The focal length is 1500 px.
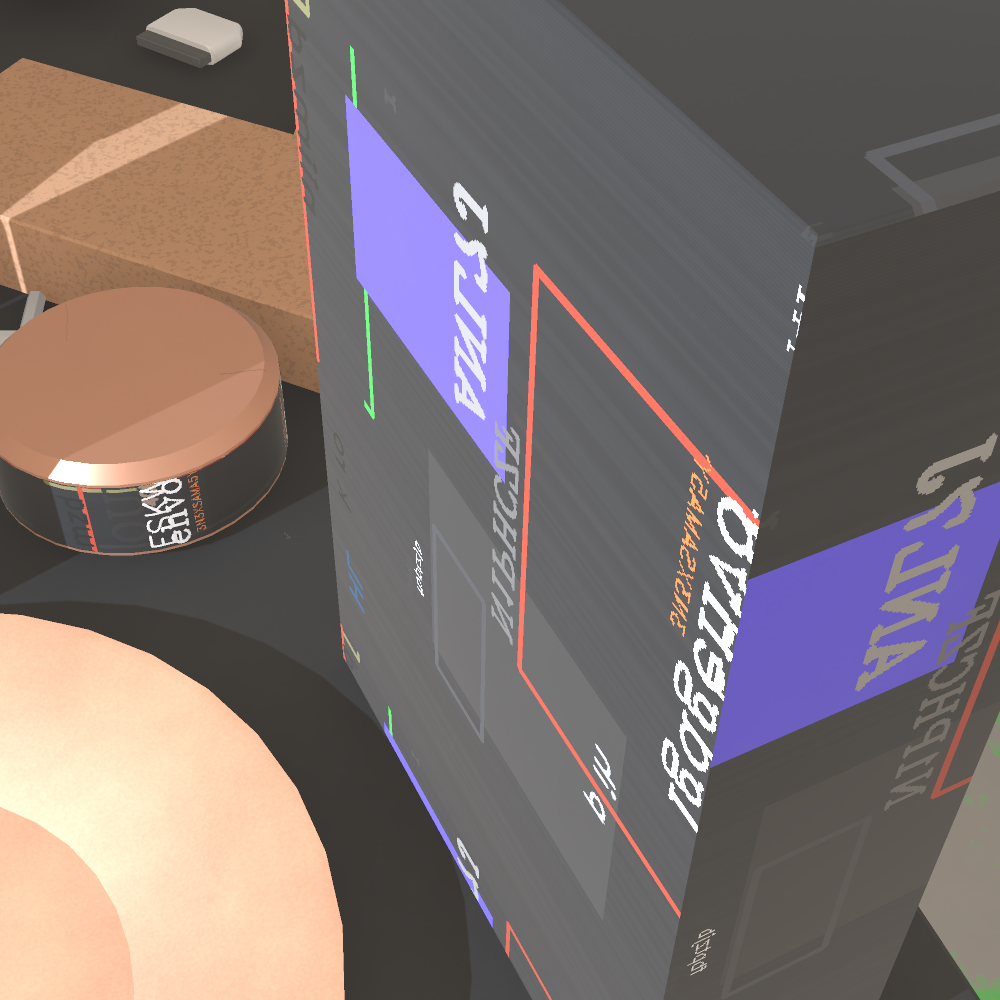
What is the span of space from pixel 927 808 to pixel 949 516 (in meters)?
0.08

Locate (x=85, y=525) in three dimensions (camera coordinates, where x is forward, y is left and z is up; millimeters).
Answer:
(405, 112, -7)

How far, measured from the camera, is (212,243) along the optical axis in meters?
0.47

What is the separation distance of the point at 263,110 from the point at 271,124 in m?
0.01

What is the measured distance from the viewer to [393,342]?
0.27 m

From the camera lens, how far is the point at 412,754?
1.170 ft

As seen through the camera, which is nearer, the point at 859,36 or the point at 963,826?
the point at 859,36

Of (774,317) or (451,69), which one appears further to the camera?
(451,69)

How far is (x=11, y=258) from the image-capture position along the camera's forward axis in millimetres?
492

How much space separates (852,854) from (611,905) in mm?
42

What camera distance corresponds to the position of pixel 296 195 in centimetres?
49.1

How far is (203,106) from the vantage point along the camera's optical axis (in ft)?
1.93

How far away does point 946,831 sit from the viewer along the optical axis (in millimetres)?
258

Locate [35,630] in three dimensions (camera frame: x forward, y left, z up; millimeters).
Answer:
(376, 117, -33)

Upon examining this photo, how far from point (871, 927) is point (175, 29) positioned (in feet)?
1.57

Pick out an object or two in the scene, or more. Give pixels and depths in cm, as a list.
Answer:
- plug [192, 36]: 60.9 cm

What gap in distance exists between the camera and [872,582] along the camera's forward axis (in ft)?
0.62

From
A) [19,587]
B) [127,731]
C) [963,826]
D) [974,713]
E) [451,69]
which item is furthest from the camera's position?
[963,826]
